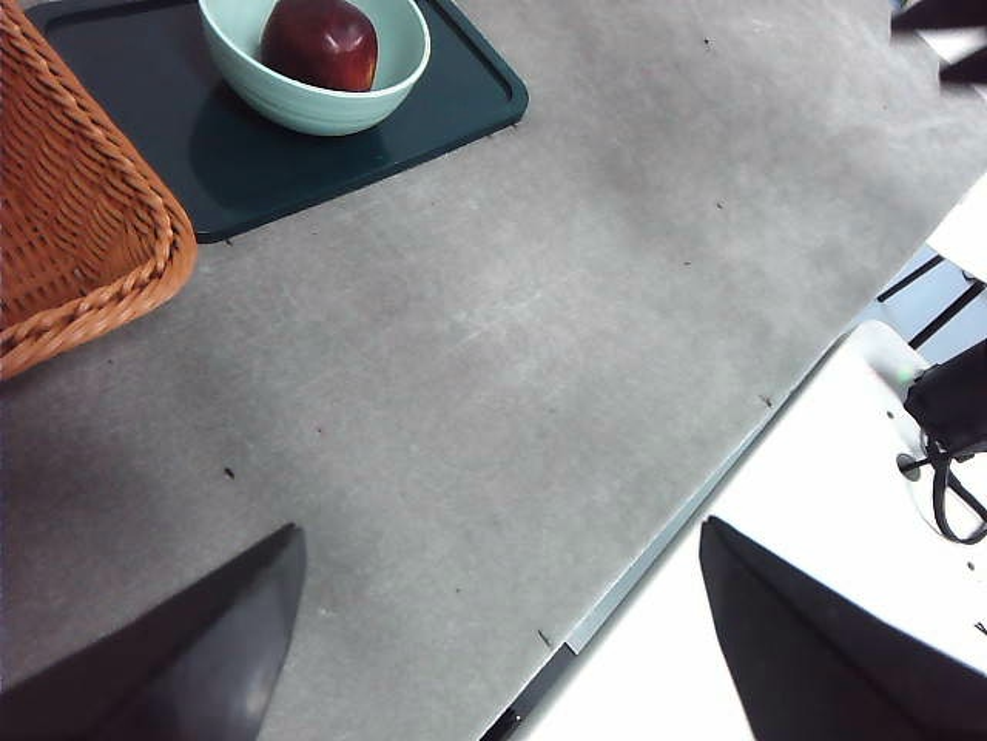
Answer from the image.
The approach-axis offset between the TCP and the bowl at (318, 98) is 10.4 in.
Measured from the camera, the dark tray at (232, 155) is 14.8 in away.
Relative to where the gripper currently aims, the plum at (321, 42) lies 3.8 in left and 4.0 in up.
